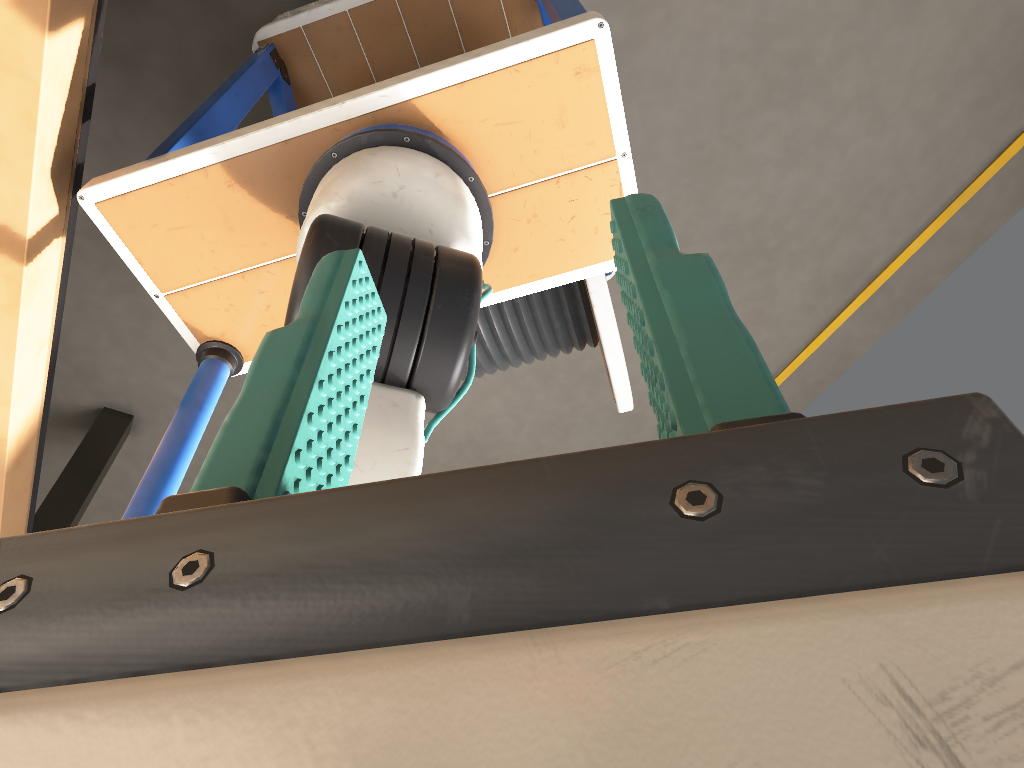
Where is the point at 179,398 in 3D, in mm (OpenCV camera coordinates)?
(-945, 41, 1842)

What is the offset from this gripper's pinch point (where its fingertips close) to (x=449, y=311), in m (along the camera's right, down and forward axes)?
(-0.038, -0.022, 0.296)

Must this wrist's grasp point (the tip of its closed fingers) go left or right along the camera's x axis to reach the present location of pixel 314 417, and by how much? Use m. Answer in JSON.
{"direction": "left", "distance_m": 0.028}

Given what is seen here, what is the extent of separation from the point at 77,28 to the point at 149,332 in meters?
1.287

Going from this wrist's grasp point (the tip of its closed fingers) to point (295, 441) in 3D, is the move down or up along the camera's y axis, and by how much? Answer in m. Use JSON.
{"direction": "down", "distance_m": 0.037}

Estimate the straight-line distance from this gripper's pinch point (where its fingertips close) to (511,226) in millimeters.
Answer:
526

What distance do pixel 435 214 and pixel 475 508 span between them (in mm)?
499

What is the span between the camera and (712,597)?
5.2 centimetres

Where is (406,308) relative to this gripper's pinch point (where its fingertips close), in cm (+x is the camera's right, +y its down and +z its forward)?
(-6.7, -2.3, 28.8)

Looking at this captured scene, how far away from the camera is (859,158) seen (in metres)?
1.499

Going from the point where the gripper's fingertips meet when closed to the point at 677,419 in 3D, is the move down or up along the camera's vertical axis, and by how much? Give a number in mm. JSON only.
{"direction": "down", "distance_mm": 33}

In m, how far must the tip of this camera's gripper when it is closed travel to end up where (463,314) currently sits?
0.300

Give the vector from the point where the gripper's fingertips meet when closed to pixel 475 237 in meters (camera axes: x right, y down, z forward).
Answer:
(-0.026, -0.096, 0.398)

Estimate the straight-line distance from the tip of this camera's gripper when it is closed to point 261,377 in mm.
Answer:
60

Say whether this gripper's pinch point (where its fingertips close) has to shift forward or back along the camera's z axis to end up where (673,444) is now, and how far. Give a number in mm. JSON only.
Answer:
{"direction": "back", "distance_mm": 84}

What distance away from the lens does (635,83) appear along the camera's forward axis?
1.367 meters

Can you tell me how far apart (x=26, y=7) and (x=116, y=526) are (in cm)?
62.1

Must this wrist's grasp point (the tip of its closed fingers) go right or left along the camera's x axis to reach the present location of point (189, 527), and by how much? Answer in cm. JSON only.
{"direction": "left", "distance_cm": 3.0}

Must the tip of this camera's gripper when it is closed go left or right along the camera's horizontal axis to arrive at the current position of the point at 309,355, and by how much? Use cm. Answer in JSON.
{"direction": "left", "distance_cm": 3.2}

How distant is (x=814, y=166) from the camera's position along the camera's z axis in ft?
4.939
